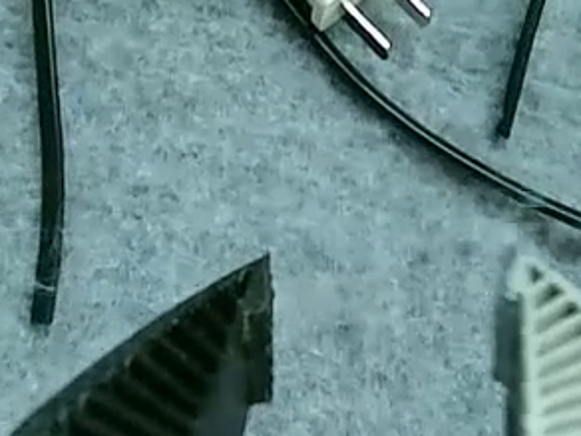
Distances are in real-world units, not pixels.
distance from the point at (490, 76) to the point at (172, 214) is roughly 0.079 meters
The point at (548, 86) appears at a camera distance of 0.205 meters.
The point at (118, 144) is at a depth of 0.202 meters.
